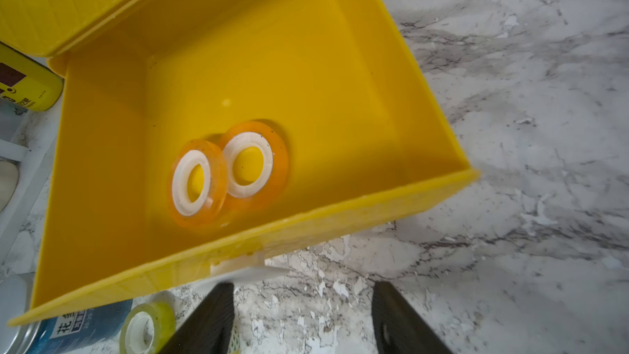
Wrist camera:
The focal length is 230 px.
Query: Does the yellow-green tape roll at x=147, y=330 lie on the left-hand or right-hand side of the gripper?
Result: left
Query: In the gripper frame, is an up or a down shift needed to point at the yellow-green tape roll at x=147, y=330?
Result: down
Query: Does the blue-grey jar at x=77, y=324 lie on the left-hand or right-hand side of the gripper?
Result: left
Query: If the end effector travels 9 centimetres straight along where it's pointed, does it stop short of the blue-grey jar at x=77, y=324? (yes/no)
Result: no
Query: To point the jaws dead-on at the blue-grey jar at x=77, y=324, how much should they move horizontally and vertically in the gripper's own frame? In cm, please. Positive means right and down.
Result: (-19.0, 11.8)
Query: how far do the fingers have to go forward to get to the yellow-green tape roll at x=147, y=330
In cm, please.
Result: 7.3
